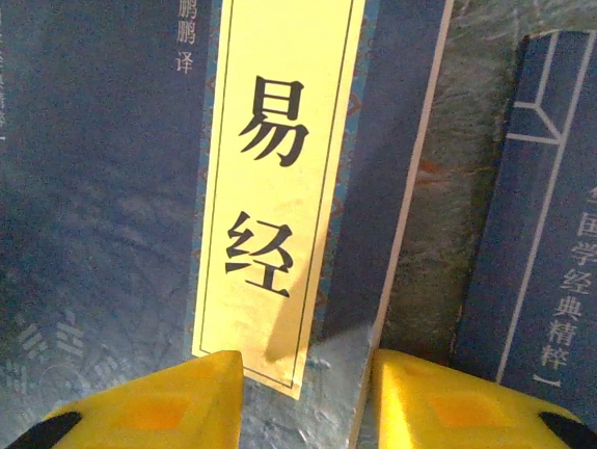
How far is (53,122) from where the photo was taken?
0.116 meters

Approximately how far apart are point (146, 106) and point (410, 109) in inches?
2.60

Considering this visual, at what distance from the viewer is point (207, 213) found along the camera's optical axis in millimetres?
102

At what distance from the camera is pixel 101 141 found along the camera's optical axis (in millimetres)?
111

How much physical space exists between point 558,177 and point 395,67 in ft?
0.120

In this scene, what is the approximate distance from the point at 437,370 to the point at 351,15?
73mm

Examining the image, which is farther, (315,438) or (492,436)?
(315,438)

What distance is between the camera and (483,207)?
0.272ft

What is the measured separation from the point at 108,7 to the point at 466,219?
0.102m

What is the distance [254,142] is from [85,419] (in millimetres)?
62

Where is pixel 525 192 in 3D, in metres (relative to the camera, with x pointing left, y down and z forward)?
(-0.042, -0.006, 0.073)

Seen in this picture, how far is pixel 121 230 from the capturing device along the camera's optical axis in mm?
113

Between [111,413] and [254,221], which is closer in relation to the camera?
[111,413]

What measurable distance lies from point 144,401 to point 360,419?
5.4 cm

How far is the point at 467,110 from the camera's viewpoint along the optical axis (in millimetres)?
80

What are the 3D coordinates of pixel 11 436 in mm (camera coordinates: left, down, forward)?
(103, 76, 149)

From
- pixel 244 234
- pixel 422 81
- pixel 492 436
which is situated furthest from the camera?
pixel 244 234

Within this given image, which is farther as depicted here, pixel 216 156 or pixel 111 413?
pixel 216 156

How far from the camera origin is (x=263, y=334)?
0.102 meters

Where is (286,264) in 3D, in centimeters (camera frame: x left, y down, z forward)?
(0.3, 0.9, 9.6)

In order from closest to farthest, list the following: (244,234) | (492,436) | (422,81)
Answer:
(492,436), (422,81), (244,234)

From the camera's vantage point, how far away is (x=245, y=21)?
8.9 cm

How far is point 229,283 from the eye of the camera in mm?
103
